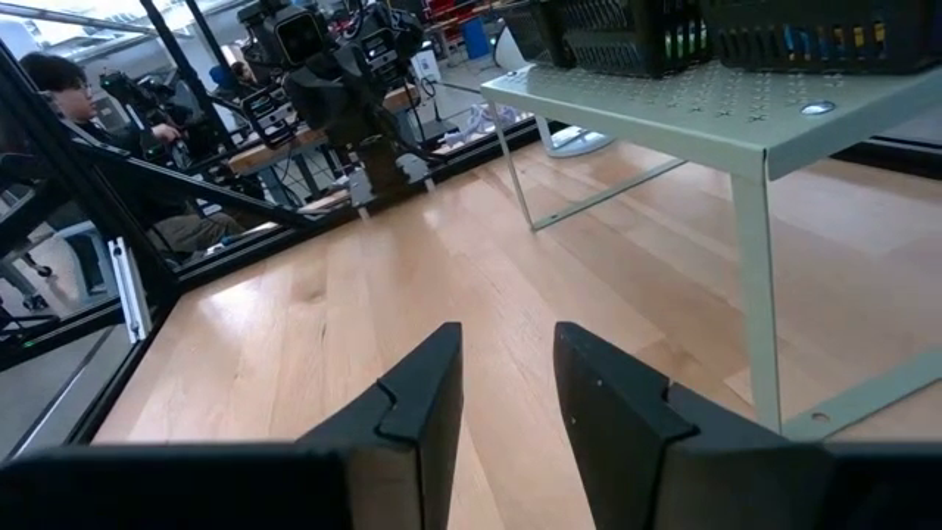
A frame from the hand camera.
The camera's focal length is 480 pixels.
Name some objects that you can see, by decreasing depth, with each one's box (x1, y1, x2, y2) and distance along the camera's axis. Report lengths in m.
- black plastic basket: [495, 0, 576, 68]; 0.361 m
- black plastic basket: [552, 0, 711, 78]; 0.242 m
- black plastic basket: [704, 0, 942, 74]; 0.185 m

